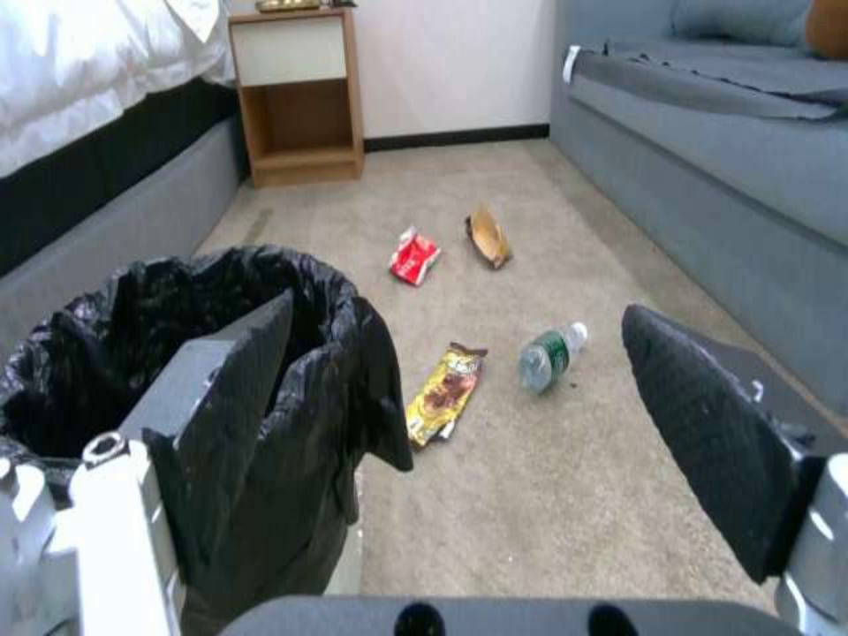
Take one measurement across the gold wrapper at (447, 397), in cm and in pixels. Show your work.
True span ≈ 7.4 cm
Edge pixels: (424, 384), (464, 407)
Span in pixels = sqrt((464 - 424)^2 + (407 - 384)^2) = 46 px
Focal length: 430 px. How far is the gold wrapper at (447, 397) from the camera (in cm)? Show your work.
Depth = focal length * true span / span in pixels = 430 * 7.4 / 46 = 69.2 cm
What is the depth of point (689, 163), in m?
0.892
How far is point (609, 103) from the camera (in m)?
1.227
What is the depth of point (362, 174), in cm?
166.3
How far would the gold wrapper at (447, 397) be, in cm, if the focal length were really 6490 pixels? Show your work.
Depth = focal length * true span / span in pixels = 6490 * 7.4 / 46 = 1044.0 cm
